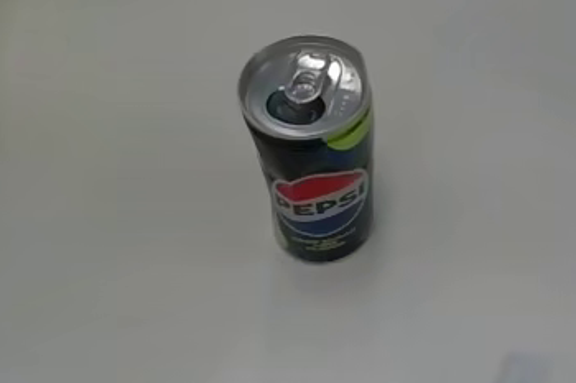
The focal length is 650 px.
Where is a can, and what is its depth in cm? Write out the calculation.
Location: (310, 119)
Endpoints: (260, 162), (373, 133)
Span in pixels = sqrt((373 - 260)^2 + (162 - 133)^2) = 117 px
Physical span ≈ 4.7 cm
Depth = focal length * physical span / span in pixels = 650 * 4.7 / 117 = 26.1 cm
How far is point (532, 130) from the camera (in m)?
0.349
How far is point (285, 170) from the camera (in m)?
0.257
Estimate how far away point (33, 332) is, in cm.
32.6
